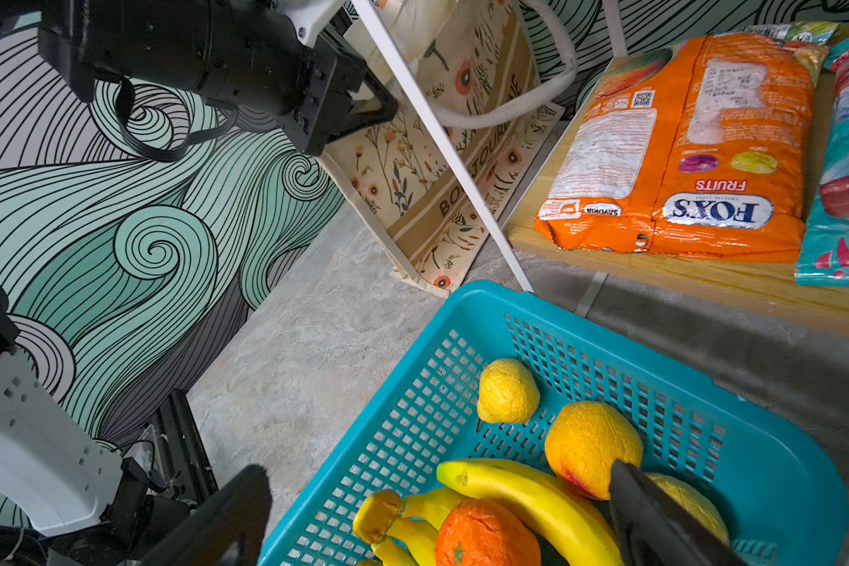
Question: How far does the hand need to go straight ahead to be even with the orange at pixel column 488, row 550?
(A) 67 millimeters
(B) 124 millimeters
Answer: (A)

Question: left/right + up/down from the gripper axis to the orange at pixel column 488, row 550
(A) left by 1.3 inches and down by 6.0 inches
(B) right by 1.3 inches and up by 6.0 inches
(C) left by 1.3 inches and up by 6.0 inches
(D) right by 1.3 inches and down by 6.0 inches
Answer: (D)

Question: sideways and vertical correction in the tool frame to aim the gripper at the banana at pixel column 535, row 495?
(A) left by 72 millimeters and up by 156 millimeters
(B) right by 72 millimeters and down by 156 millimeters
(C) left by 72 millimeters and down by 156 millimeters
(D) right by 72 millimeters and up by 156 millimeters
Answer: (B)

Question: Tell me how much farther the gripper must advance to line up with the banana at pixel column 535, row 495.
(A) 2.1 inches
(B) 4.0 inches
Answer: (B)

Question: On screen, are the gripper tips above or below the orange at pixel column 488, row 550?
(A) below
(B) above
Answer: (B)

